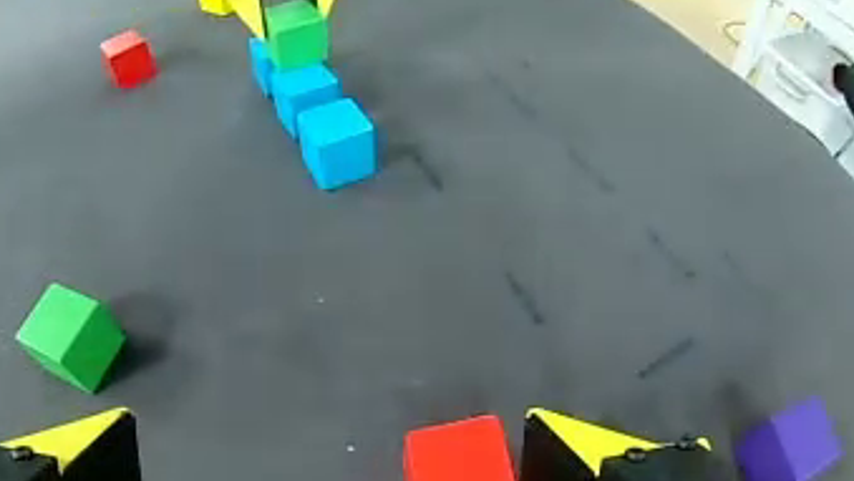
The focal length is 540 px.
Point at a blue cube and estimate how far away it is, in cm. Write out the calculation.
Pixel: (336, 134)
Opposite edges: (326, 104), (352, 183)
Size in the image = sqrt((352 - 326)**2 + (183 - 104)**2) = 83 px
True size ~ 4.2 cm
Distance from the camera = focal length * true size / size in the image = 540 * 4.2 / 83 = 27.3 cm
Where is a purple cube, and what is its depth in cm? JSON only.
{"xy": [777, 469], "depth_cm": 13.5}
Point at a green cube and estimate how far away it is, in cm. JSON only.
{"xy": [71, 336], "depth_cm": 18.5}
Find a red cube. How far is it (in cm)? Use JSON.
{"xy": [459, 464], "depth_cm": 14.7}
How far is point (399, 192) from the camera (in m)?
0.266
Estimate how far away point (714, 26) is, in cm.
187.8
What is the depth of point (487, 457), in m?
0.148
